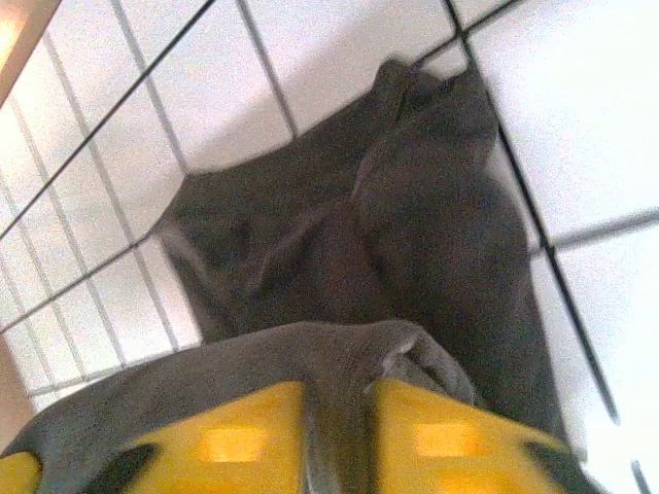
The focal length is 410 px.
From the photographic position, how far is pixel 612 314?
0.554 feet

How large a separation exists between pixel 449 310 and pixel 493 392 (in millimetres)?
41

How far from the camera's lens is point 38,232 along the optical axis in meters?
0.442

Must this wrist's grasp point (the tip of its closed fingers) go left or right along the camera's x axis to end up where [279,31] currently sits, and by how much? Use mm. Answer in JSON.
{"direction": "left", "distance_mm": 29}

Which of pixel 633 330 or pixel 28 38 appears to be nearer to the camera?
pixel 633 330

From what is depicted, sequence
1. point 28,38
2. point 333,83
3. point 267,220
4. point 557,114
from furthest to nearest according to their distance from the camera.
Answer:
1. point 28,38
2. point 267,220
3. point 333,83
4. point 557,114

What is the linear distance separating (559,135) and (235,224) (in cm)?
18.3

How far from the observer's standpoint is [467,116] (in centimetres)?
17.1

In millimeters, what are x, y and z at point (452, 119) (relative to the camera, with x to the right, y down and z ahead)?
(52, -56, 172)

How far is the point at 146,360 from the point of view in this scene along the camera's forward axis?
383mm

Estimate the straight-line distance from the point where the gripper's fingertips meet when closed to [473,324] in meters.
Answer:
0.105

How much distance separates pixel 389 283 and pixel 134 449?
0.144 metres

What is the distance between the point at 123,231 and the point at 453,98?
0.297m

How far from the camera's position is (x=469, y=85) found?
172 millimetres

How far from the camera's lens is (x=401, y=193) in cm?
17.9

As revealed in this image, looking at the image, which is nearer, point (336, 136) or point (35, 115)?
point (336, 136)

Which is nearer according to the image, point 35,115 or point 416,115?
point 416,115

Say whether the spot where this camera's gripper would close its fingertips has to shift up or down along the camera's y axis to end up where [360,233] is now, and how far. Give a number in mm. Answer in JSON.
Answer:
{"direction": "up", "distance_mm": 43}

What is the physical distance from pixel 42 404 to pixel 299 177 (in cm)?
56.9

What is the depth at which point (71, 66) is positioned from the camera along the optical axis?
13.18 inches

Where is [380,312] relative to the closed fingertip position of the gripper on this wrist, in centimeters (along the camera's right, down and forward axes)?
(2.3, -0.5, 10.4)

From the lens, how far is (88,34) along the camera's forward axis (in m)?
0.313

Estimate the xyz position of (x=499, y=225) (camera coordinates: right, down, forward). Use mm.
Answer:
(73, -11, 173)

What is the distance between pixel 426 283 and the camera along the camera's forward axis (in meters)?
0.182

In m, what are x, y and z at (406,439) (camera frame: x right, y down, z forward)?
(0.012, 0.030, 0.064)

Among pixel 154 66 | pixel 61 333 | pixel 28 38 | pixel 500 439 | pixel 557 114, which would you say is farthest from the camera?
pixel 61 333

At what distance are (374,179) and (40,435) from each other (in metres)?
0.190
